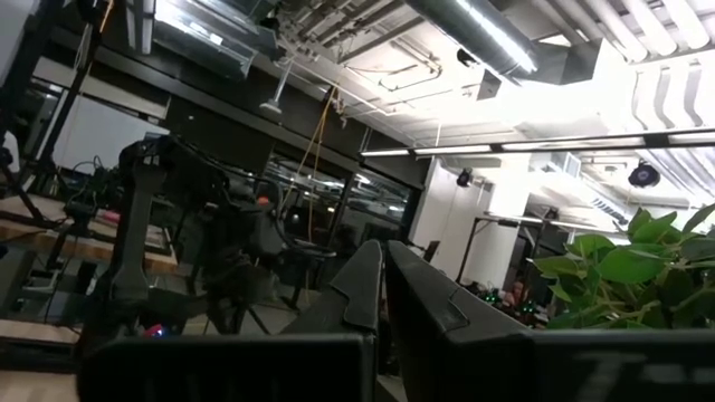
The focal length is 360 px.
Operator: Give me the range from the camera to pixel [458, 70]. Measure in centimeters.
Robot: 324.1 cm
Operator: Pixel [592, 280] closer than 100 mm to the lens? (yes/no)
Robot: no
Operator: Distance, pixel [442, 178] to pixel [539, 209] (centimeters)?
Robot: 121.5 cm
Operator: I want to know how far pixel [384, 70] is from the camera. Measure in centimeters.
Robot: 361.6 cm
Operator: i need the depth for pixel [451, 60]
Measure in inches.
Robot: 123.7 in
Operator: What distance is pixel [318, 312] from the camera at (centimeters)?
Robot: 6.6 cm
